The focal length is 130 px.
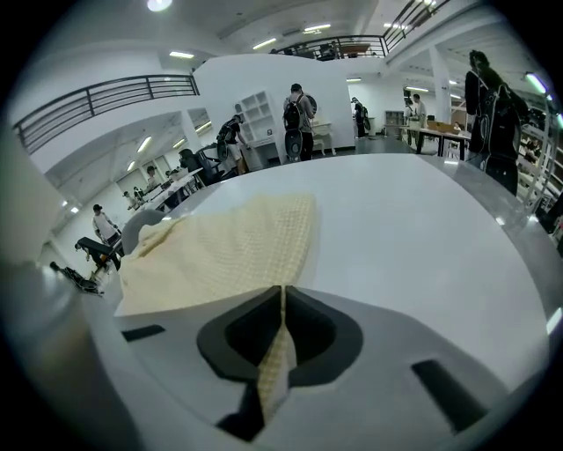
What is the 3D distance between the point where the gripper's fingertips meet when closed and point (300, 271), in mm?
49

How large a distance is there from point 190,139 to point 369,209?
14.554 feet

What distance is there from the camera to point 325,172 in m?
0.34

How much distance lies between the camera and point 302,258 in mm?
158

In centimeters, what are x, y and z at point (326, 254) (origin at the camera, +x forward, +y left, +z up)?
(15.4, -5.2, -4.3)

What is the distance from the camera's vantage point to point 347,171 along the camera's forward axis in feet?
1.03

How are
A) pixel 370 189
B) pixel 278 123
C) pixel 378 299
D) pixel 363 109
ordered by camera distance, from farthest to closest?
pixel 363 109 → pixel 278 123 → pixel 370 189 → pixel 378 299

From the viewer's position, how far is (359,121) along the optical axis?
3706mm

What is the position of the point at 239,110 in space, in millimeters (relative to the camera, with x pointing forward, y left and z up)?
(2883, 1187, 2895)

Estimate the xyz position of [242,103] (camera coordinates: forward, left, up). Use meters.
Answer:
(2.738, 1.087, 3.002)

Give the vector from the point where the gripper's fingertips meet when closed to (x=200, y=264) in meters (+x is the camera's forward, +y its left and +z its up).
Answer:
(0.052, 0.107, -0.009)

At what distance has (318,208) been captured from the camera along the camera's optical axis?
0.23 m

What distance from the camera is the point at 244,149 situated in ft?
10.63

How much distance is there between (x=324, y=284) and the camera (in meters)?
0.13

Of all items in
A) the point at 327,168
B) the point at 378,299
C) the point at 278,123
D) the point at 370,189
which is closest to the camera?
the point at 378,299

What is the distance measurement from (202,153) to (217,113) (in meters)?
1.54

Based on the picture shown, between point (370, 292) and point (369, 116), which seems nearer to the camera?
point (370, 292)

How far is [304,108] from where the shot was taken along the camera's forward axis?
68.68 inches

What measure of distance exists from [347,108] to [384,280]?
150.92 inches

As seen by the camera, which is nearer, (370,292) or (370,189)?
(370,292)

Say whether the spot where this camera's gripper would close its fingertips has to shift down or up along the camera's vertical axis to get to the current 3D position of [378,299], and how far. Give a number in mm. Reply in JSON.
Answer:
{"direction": "down", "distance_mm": 22}

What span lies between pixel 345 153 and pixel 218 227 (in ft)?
11.20

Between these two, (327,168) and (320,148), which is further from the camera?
(320,148)

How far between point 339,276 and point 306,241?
63 millimetres

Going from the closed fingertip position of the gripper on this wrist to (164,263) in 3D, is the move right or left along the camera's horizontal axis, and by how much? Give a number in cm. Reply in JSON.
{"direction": "left", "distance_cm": 22.9}

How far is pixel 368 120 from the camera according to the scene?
3.59 meters

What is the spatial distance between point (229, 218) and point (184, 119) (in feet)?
14.50
